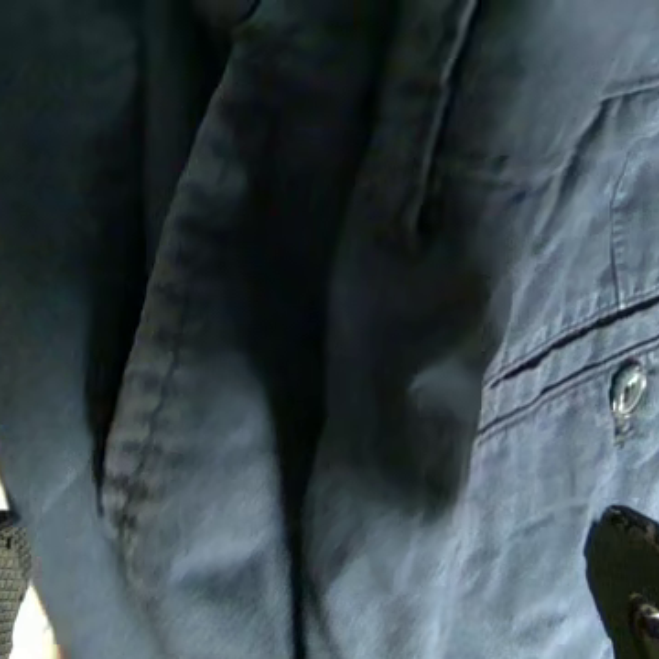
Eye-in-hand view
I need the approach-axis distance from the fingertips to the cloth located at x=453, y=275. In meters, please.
Around 0.036 meters

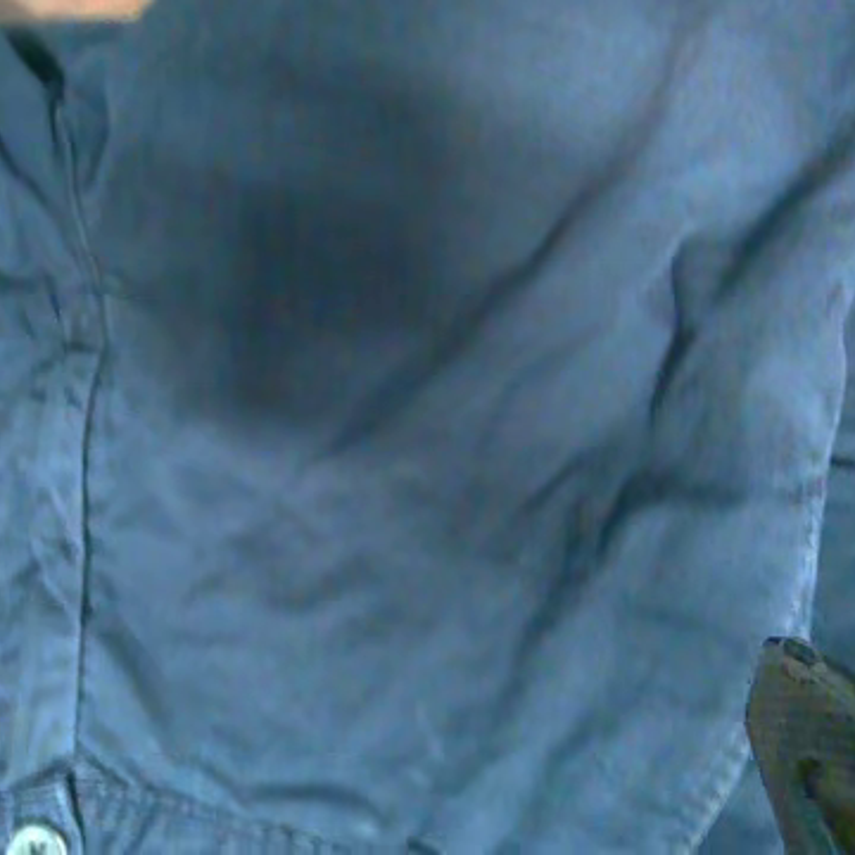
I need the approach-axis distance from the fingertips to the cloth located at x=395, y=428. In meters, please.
Around 0.169 meters

